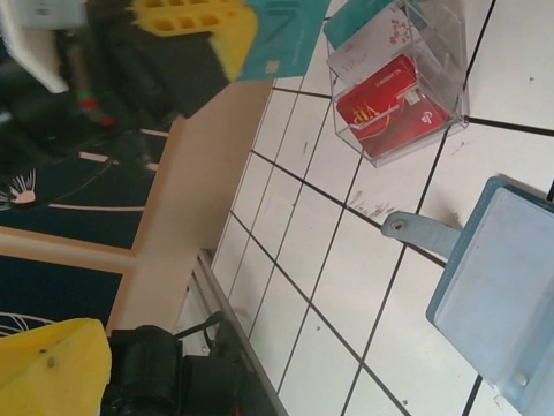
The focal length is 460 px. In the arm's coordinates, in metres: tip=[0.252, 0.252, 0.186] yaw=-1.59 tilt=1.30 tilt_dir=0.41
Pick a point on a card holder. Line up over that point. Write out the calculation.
Card holder: pixel (533, 277)
Where the gripper would land: right of the image
Gap right in the image ≈ -0.050 m
Gap up in the image ≈ 0.063 m
Image right, in the arm's axes = (cos(yaw), sin(yaw)) = (cos(-1.59), sin(-1.59)) = (-0.019, -1.000)
Image up, in the arm's axes = (-sin(yaw), cos(yaw)) = (1.000, -0.019)
Move = gap right * image right + gap up * image up = -0.050 * (-0.019, -1.000) + 0.063 * (1.000, -0.019) = (0.064, 0.049) m
Target = tip + move = (0.252, 0.252) + (0.064, 0.049) = (0.316, 0.301) m
Distance to move = sqrt(0.064^2 + 0.049^2) = 0.081 m
Lined up before the move (within 0.02 m)? 0.081 >= 0.02, so no
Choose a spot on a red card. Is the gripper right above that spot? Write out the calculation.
Red card: pixel (396, 104)
Where the gripper would land: right of the image
Gap right in the image ≈ -0.099 m
Gap up in the image ≈ 0.207 m
Image right, in the arm's axes = (cos(yaw), sin(yaw)) = (cos(-1.59), sin(-1.59)) = (-0.019, -1.000)
Image up, in the arm's axes = (-sin(yaw), cos(yaw)) = (1.000, -0.019)
Move = gap right * image right + gap up * image up = -0.099 * (-0.019, -1.000) + 0.207 * (1.000, -0.019) = (0.209, 0.095) m
Target = tip + move = (0.252, 0.252) + (0.209, 0.095) = (0.461, 0.347) m
Distance to move = sqrt(0.209^2 + 0.095^2) = 0.230 m
Lined up (within 0.02 m)? 0.230 >= 0.02, so no
